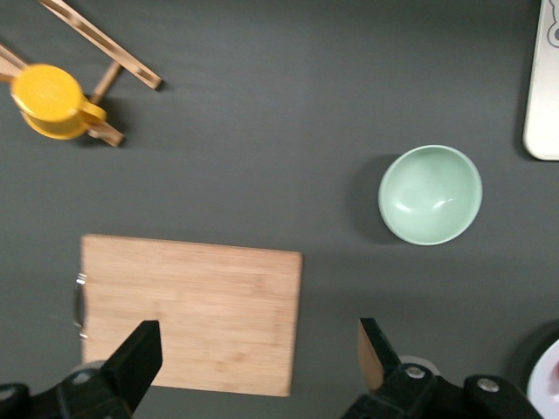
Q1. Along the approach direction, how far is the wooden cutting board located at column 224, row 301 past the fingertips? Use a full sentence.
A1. The axial distance from the jaws to the wooden cutting board is 34.7 cm.

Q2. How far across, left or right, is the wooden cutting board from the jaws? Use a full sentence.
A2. The left-right offset of the wooden cutting board with respect to the end effector is 8.0 cm to the left.

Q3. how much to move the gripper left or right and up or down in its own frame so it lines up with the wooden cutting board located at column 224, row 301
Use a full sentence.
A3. To center the wooden cutting board located at column 224, row 301 on the tool axis, the gripper moves 8.0 cm to the left and 10.4 cm down.

